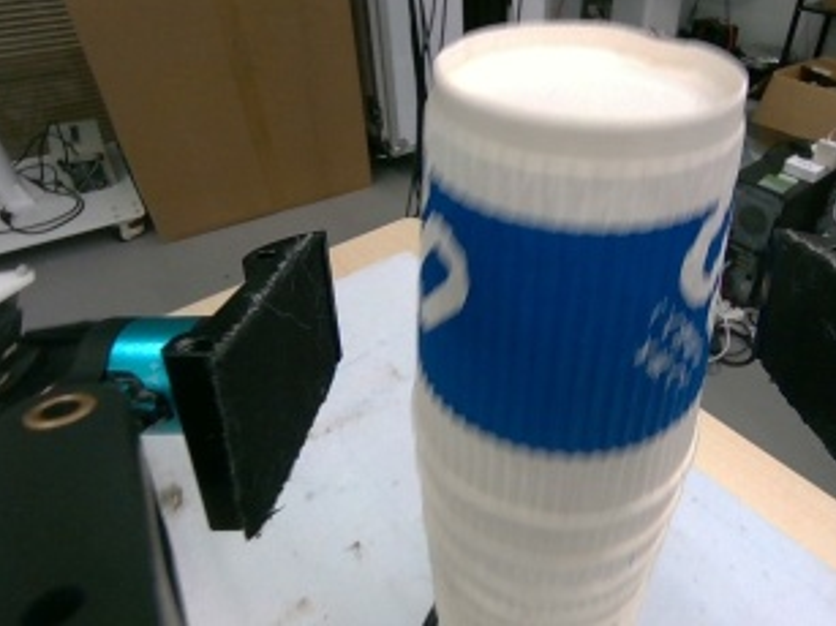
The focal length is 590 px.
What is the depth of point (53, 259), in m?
1.809
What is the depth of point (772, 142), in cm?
241.4
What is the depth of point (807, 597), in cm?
40.3
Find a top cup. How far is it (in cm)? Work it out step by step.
Position in the image: (578, 311)
Edge pixels: (427, 213), (720, 262)
Size in pixels = sqrt((720 - 427)^2 + (262 - 213)^2) = 297 px
True size: about 5.6 cm
Distance = focal length * true size / size in pixels = 590 * 5.6 / 297 = 11.1 cm
